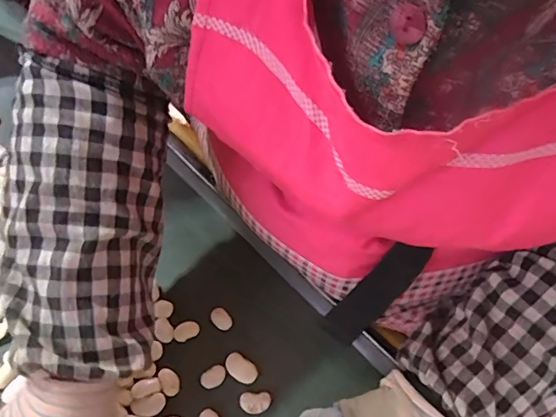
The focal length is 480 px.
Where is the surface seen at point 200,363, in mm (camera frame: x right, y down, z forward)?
(-68, 136, 425)

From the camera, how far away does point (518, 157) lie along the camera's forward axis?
0.22 m

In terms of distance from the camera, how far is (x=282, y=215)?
0.39 metres

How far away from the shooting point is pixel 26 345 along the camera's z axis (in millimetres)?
306

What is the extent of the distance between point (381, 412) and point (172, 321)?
20.2 centimetres

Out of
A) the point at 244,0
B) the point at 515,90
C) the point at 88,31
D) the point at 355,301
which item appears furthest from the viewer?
the point at 355,301

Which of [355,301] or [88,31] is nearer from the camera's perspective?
[88,31]

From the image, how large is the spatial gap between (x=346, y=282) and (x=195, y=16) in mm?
236

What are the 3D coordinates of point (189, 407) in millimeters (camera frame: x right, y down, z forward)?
(-73, 166, 404)

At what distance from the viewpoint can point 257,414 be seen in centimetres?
40.3

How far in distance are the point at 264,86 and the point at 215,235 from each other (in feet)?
0.93

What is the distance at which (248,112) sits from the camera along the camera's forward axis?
10.58 inches

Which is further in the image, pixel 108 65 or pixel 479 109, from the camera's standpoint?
pixel 108 65

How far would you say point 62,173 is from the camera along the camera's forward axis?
313mm

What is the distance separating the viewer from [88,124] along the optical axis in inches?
12.45

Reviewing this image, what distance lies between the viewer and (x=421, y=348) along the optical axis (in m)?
0.36

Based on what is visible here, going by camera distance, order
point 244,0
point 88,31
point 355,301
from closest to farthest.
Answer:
1. point 244,0
2. point 88,31
3. point 355,301

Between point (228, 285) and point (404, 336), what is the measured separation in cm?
16.9

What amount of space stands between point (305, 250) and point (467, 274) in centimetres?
13.6

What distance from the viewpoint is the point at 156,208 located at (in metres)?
0.36

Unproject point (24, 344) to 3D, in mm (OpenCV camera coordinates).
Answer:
(-158, 85, 306)

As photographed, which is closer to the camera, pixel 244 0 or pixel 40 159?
pixel 244 0

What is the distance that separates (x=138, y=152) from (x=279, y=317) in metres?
0.21
